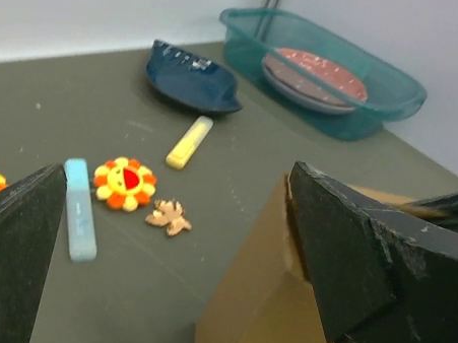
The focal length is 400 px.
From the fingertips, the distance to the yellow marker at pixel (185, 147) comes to 348 mm.
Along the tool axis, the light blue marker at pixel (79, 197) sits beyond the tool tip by 113 mm.
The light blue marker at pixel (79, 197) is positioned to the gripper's left.
